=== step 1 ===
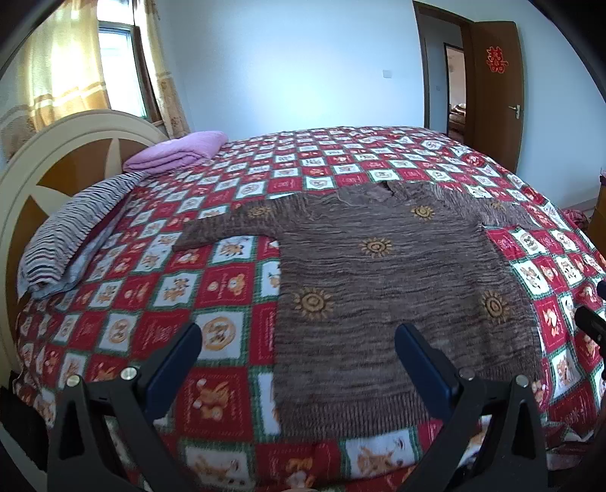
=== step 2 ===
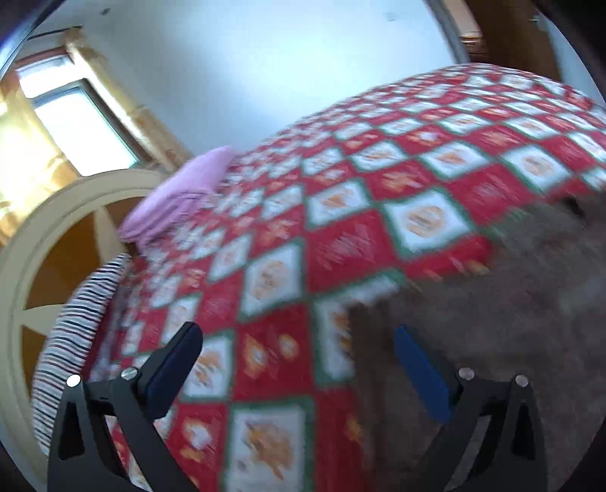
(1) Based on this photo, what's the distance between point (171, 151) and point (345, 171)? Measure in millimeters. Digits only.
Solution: 1363
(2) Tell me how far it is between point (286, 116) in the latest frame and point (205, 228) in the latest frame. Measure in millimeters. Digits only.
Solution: 1483
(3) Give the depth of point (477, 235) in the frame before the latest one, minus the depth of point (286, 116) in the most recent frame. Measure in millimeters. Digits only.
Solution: -1257
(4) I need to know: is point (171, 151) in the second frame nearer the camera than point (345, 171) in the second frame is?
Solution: no
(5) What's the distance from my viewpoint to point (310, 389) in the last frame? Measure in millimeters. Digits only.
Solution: 171
